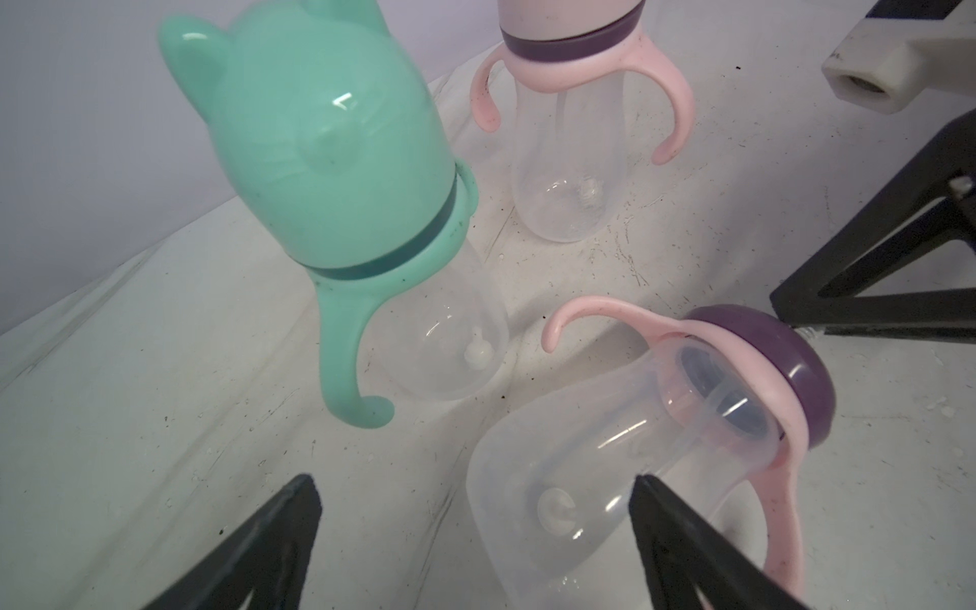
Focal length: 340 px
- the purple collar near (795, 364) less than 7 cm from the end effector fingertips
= No.
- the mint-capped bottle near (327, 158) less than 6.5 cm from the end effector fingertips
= No.
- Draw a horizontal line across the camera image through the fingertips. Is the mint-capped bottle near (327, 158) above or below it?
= Above.
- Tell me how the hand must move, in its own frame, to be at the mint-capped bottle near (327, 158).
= 3.8 cm left, 7.9 cm up, 2.8 cm forward.
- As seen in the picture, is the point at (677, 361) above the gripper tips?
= Yes.
